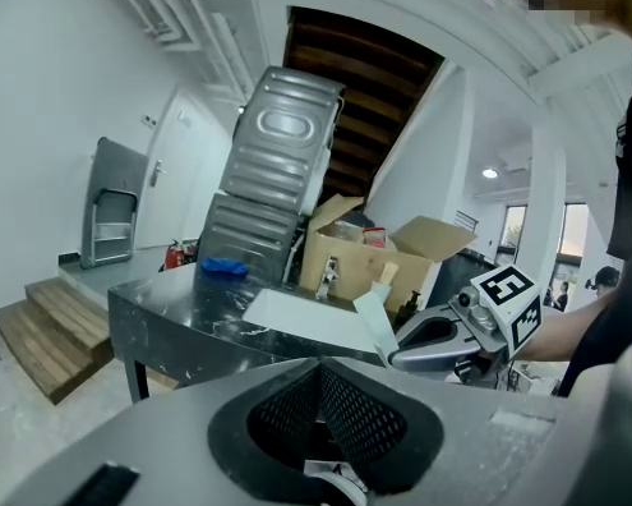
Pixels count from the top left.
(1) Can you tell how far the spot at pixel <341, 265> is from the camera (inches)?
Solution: Depth: 31 inches.
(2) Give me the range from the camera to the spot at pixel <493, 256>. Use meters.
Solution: Approximately 6.07 meters.
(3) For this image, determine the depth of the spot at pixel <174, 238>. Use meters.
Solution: It's about 2.71 meters away.
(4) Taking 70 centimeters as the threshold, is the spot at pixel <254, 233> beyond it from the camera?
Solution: Yes.
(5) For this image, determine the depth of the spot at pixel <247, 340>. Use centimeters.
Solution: About 33 centimeters from the camera.
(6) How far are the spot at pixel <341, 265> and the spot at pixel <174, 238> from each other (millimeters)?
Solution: approx 3072 millimeters
